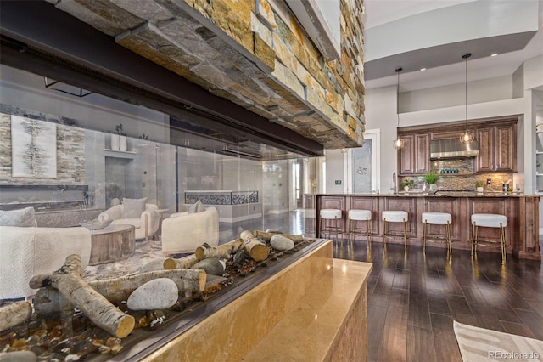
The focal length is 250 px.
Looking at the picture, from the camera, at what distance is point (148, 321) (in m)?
0.63

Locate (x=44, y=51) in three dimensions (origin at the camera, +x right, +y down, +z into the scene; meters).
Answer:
(-0.41, -0.23, 0.45)

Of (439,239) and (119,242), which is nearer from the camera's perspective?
(119,242)

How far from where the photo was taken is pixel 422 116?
6.33 meters

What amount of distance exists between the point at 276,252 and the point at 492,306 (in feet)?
8.19

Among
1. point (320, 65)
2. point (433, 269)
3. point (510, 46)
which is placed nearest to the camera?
point (320, 65)

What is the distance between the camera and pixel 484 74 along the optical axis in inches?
236

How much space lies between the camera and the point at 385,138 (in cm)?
662

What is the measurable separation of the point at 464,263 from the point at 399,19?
13.7 feet

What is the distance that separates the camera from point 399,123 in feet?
21.6

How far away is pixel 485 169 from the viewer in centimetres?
606

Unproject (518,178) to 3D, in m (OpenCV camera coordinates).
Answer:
(5.67, -0.05, 5.73)

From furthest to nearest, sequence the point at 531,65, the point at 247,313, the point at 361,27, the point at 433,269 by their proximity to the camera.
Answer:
the point at 531,65 → the point at 433,269 → the point at 361,27 → the point at 247,313

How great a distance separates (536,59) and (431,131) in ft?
7.53

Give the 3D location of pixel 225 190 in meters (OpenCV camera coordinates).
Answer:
(-0.20, 0.04, 1.09)

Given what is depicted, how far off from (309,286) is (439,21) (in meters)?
4.94

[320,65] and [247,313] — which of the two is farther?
[320,65]

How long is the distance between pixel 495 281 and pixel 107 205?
4105mm

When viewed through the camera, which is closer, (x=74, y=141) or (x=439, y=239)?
(x=74, y=141)

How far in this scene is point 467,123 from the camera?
6.13 m

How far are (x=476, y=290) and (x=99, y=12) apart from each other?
3.78 meters

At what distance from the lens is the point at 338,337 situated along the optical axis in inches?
40.0

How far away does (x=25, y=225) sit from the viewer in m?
0.51
